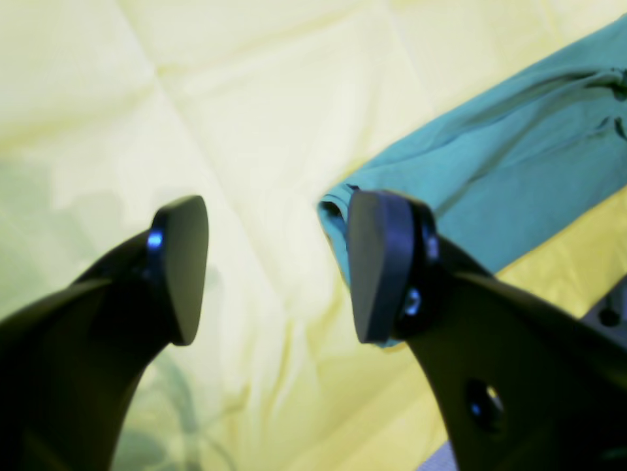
Input: Can you tell how far pixel (38, 78) is from the camera? Reply in plain English.
Output: The camera sees pixel (38, 78) at a depth of 224 mm.
Input: Any idea how far pixel (38, 78) is from pixel (296, 92)? Reply in plain English.
Output: distance from pixel (38, 78) to pixel (296, 92) is roughly 187 mm
Input: What's the depth of pixel (437, 190) in this frame? Reply in plain English.
Output: The z-distance from the camera to pixel (437, 190) is 348 mm.
Input: Report the depth value at pixel (331, 274). Reply in plain English.
Output: In this image, the depth of pixel (331, 274) is roughly 299 mm.
Input: Would pixel (331, 374) be more than 100 mm from the camera in this shot? Answer yes or no.
Output: yes
Input: Between pixel (437, 190) and pixel (600, 137), what's the distance? Reply in plain English.
Output: The segment joining pixel (437, 190) and pixel (600, 137) has a length of 254 mm.
Input: Which is the more faraway one, pixel (300, 171) or pixel (600, 137)? Reply in plain English.
Output: Comparing how far pixel (300, 171) and pixel (600, 137) are from the camera, the farther is pixel (600, 137).
Input: Compute the depth of pixel (296, 92) in camera coordinates. Reply in plain English.
Output: Seen from the camera, pixel (296, 92) lies at a depth of 300 mm.
